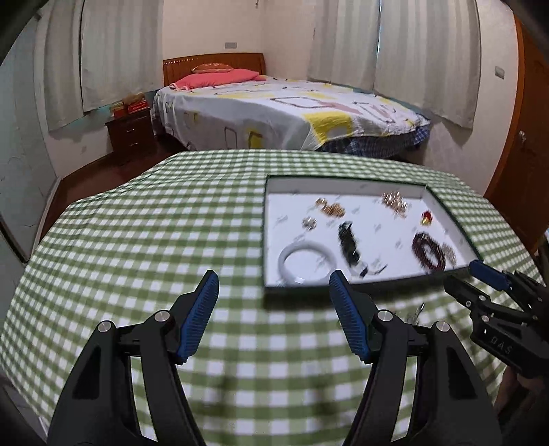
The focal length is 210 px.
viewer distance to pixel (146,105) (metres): 1.53
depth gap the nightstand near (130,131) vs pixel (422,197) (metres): 1.16
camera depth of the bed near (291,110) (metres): 0.61
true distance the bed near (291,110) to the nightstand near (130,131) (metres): 1.77
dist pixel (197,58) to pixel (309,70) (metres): 1.29
